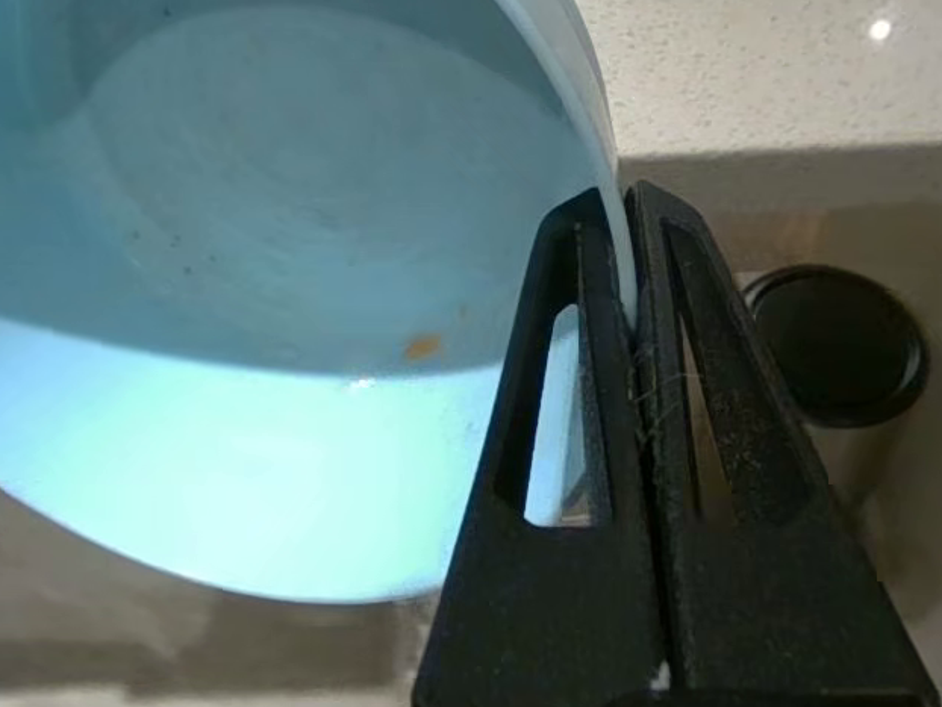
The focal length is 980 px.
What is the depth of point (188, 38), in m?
0.166
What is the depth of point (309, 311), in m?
0.187
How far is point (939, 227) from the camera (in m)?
0.979
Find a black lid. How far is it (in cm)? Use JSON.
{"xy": [838, 344], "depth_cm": 98.1}
